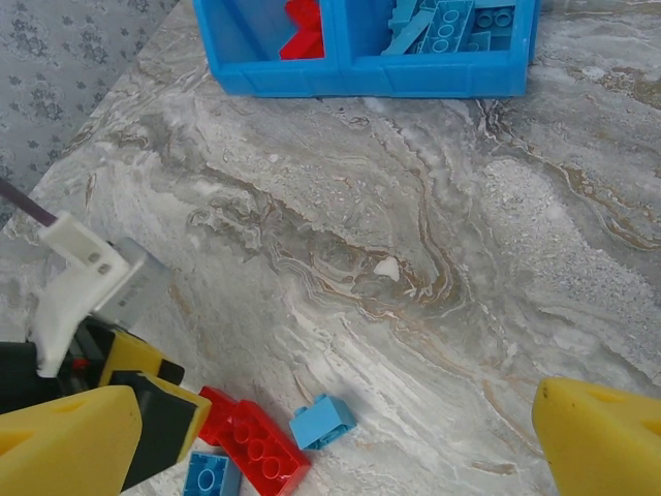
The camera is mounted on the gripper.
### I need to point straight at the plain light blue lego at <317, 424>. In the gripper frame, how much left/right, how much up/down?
1.0 cm left, 13.7 cm down

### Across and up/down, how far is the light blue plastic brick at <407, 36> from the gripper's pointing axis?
7.0 cm right, 9.1 cm up

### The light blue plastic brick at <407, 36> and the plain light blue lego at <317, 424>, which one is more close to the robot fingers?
the plain light blue lego

